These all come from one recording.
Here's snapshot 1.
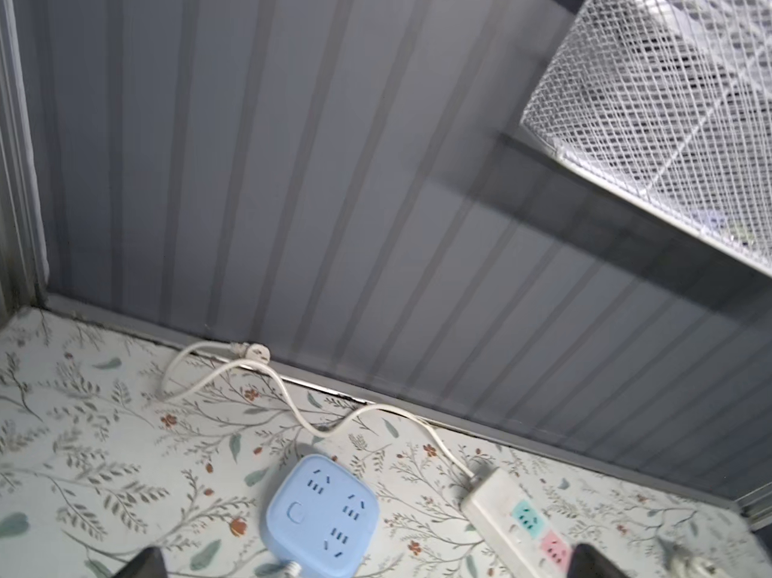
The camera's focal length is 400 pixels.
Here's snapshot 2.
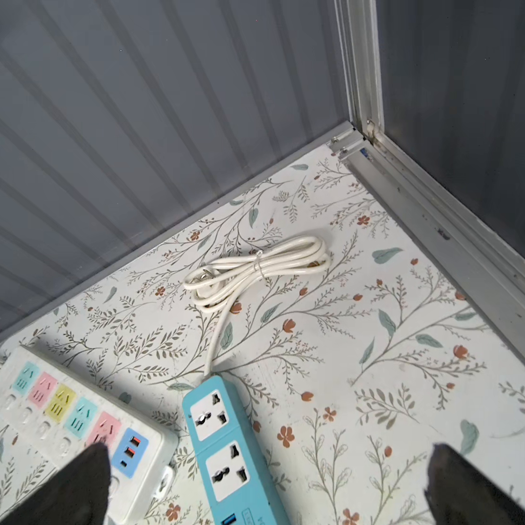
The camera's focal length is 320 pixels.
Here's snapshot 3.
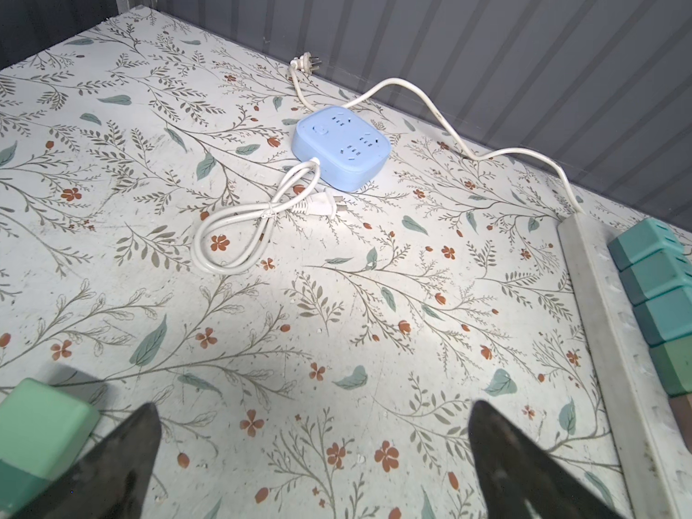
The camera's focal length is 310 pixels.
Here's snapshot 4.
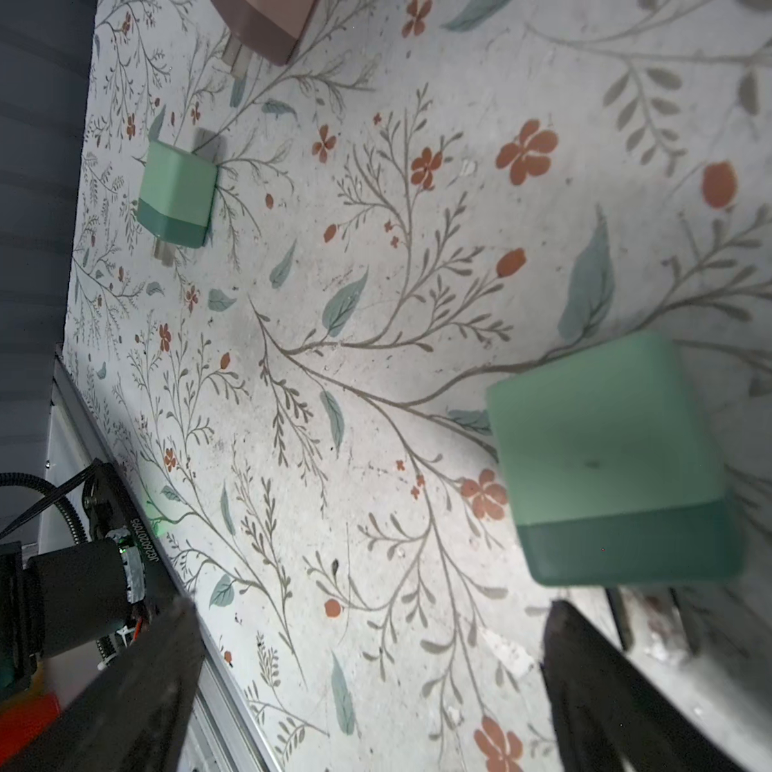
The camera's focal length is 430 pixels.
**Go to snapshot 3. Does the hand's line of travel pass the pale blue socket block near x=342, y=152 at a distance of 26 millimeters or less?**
no

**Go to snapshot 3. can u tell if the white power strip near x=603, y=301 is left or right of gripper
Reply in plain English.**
The white power strip near x=603, y=301? right.

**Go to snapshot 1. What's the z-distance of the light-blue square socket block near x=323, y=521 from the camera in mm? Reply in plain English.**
It's 381 millimeters away.

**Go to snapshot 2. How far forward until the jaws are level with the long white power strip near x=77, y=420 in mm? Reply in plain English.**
Around 192 millimeters to go.

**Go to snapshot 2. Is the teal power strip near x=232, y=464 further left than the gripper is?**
yes

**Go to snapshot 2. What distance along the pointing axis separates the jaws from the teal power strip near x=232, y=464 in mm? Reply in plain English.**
Roughly 120 millimeters.

